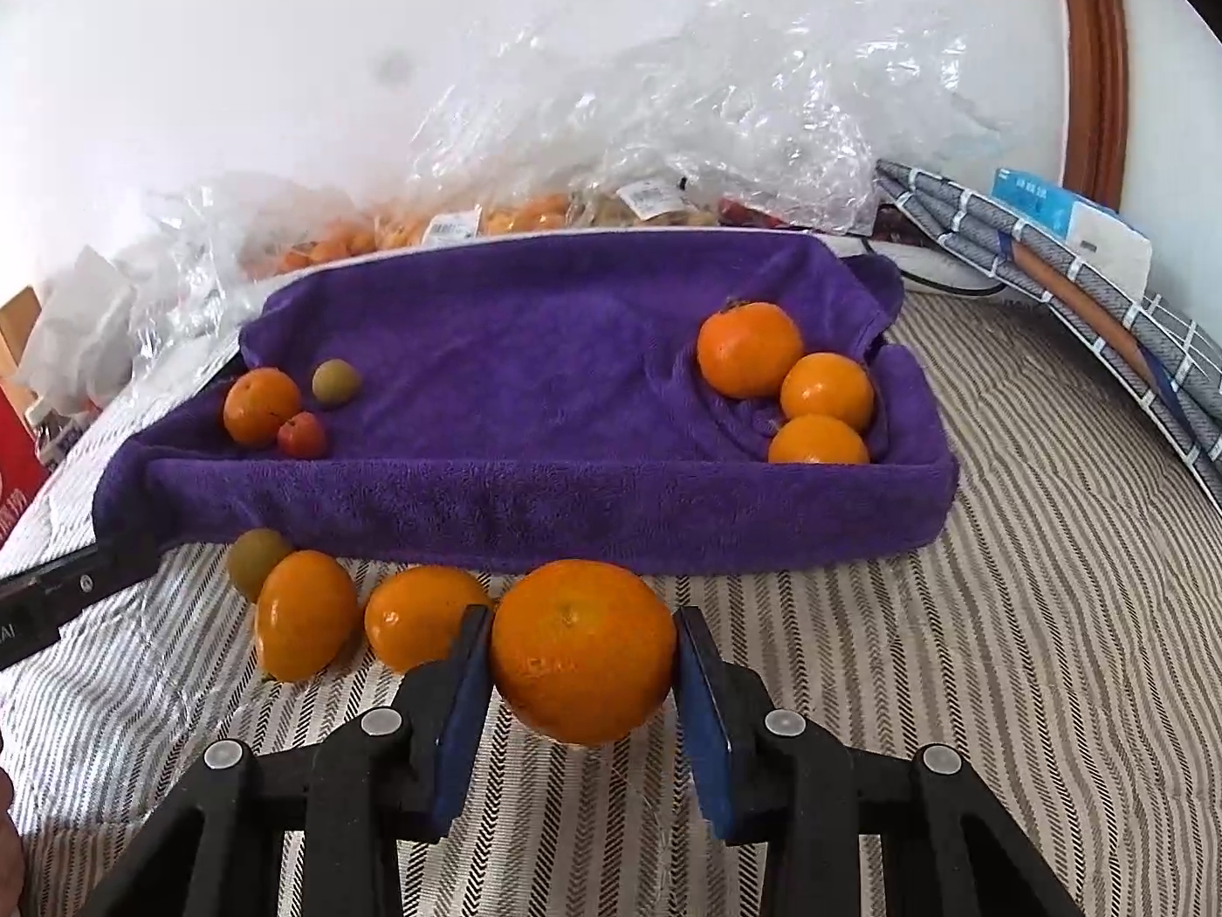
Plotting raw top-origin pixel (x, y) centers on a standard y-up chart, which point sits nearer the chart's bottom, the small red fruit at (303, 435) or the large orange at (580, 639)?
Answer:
the small red fruit
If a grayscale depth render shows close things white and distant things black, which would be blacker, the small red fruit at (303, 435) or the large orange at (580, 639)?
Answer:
the small red fruit
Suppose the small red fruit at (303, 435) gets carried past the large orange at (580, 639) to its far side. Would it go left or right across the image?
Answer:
right
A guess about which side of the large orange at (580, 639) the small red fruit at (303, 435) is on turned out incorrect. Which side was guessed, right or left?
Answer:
right
